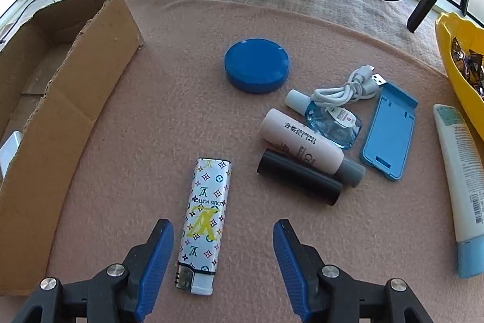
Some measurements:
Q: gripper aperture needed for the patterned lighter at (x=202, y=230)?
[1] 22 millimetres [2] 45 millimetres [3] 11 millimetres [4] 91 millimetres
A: 1
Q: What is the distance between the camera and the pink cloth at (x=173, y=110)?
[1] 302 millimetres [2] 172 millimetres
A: 2
